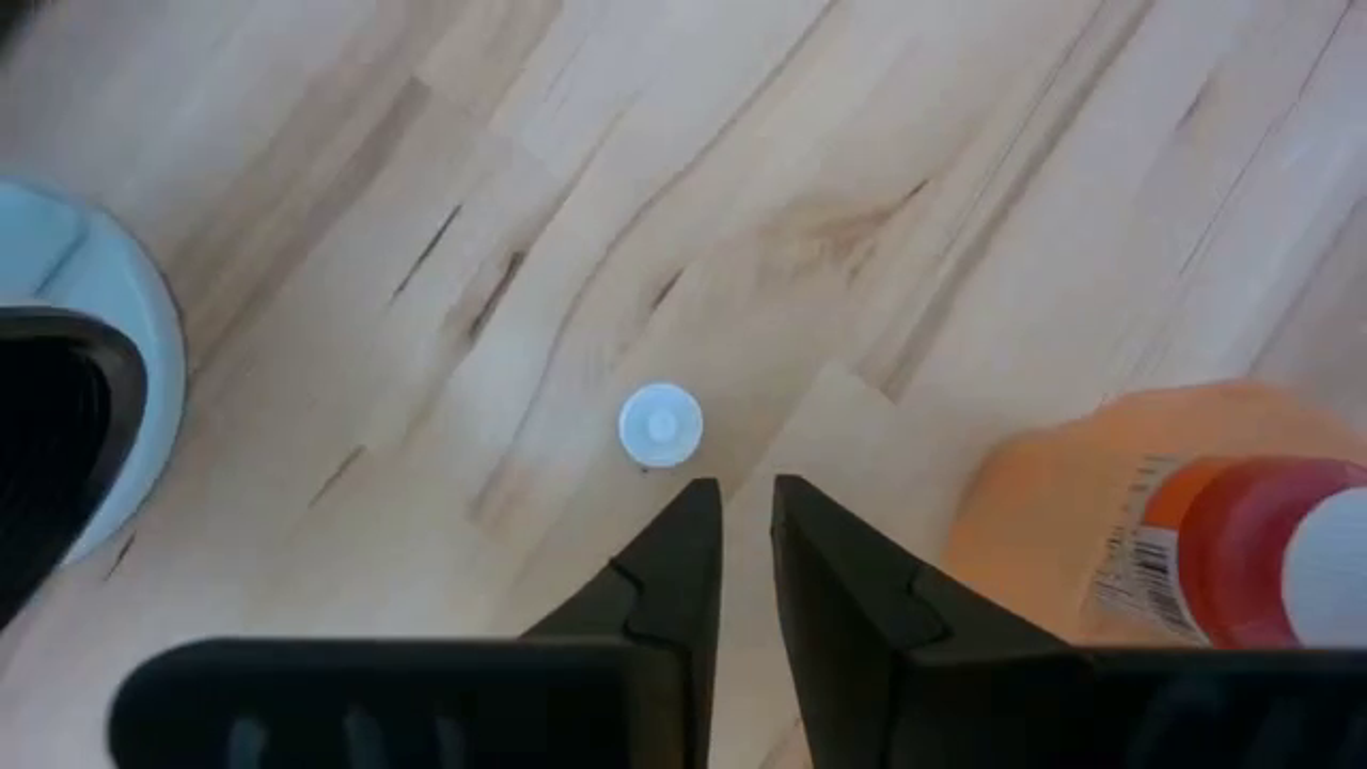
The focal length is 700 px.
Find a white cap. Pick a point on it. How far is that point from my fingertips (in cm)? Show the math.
Where the fingertips would meet: pixel (752, 513), depth ≈ 11.0 cm
White cap: pixel (663, 413), depth ≈ 17.6 cm
Forward = object depth - fingertip depth = 17.6 - 11.0 = 6.6 cm
Right of the fingertips ≈ -1.6 cm
Down from the fingertips ≈ -1.4 cm
Distance = √(forward² + right² + down²) = √(6.6² + (-1.6)² + (-1.4)²) = 6.9 cm
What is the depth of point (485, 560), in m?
0.174
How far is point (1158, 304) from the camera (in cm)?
18.2
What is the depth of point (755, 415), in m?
0.178
